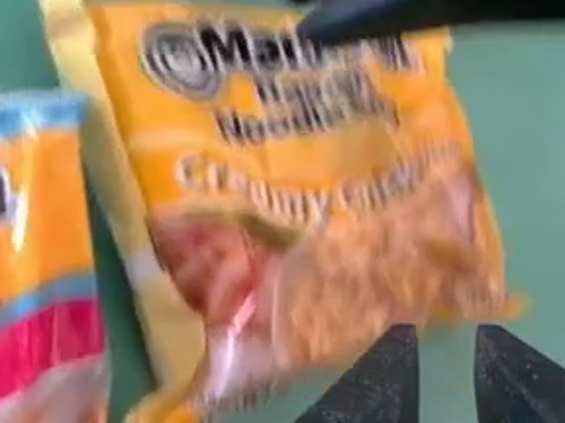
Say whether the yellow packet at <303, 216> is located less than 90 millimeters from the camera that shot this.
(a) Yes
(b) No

b

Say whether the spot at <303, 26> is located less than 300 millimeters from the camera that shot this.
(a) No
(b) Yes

b

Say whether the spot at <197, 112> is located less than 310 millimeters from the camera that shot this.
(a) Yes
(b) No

a

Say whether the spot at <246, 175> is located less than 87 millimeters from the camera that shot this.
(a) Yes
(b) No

b

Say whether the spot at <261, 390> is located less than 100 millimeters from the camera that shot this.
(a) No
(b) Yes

a

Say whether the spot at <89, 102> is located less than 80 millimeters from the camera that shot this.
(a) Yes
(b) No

b

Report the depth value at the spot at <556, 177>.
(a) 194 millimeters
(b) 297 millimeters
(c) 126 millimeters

b

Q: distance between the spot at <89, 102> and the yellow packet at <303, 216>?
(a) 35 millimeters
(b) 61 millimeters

b

